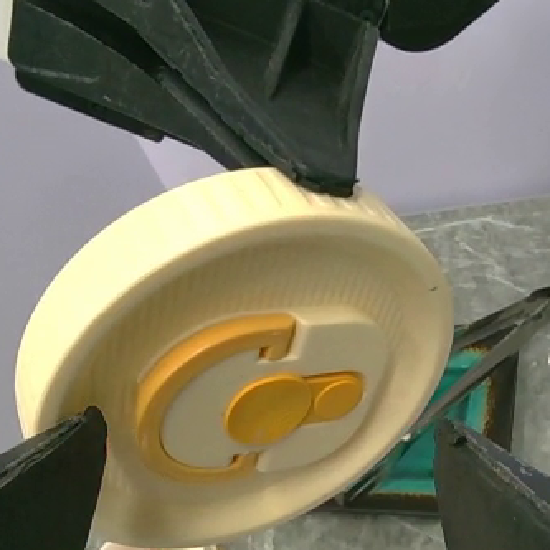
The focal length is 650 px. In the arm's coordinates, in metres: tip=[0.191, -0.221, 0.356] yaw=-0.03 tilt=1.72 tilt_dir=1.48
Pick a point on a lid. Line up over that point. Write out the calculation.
Lid: pixel (253, 326)
Spot straight below the gripper: (267, 431)
Offset right in the image ~ 0.005 m (as if seen from straight overhead; perspective puts the point's pixel left of the landing spot)
Offset up in the image ~ 0.013 m
Image right, in the arm's axes = (cos(yaw), sin(yaw)) = (cos(-0.03), sin(-0.03)) = (1.000, -0.030)
Image up, in the arm's axes = (-sin(yaw), cos(yaw)) = (0.030, 1.000)
Move = offset right * image right + offset up * image up = 0.005 * (1.000, -0.030) + 0.013 * (0.030, 1.000) = (0.005, 0.013) m
Target = tip + move = (0.191, -0.221) + (0.005, 0.013) = (0.196, -0.208) m
Distance to move = sqrt(0.005**2 + 0.013**2) = 0.014 m
Lined up already (within 0.02 m)? 0.014 < 0.02, so yes
